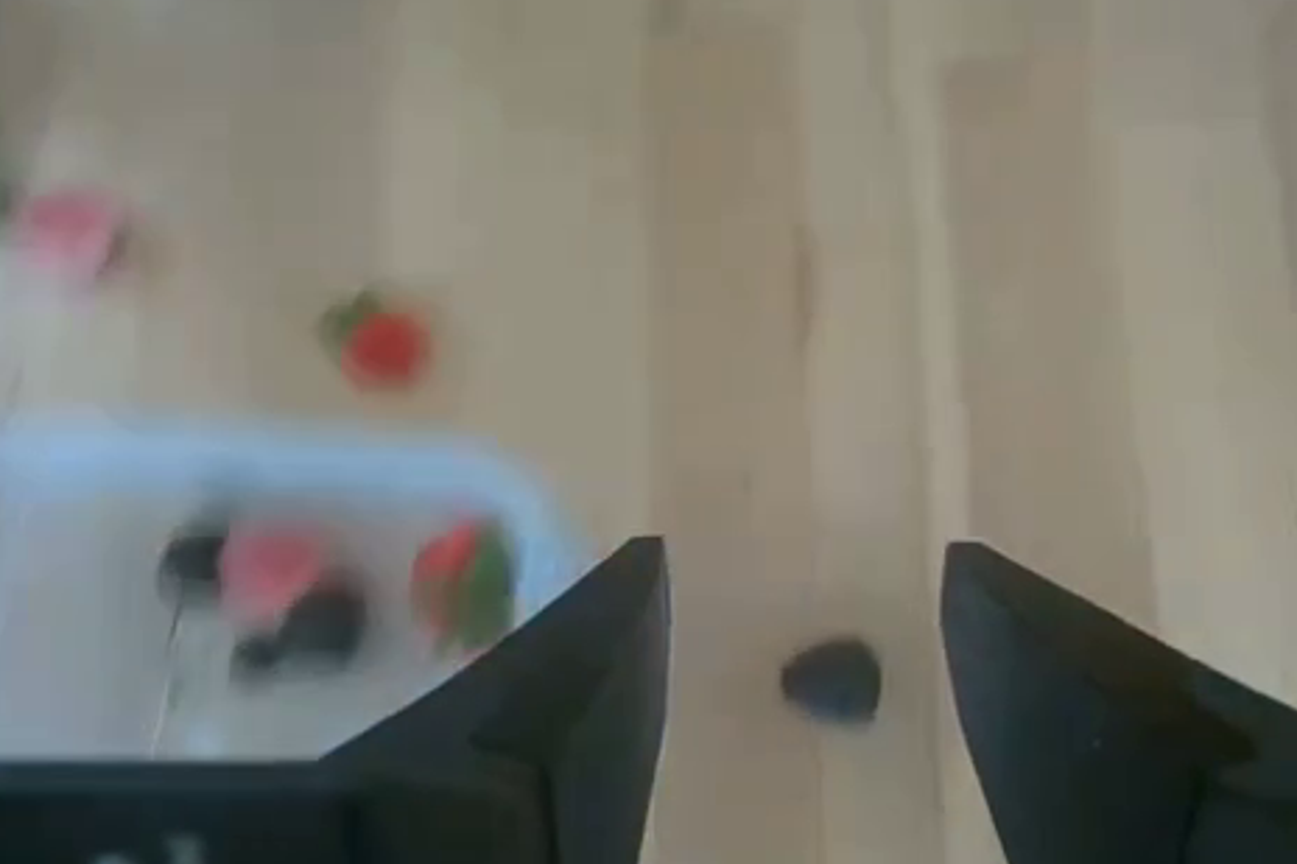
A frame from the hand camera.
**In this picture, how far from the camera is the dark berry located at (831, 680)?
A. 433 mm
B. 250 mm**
B. 250 mm

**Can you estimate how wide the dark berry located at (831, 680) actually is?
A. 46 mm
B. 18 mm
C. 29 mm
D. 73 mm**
C. 29 mm

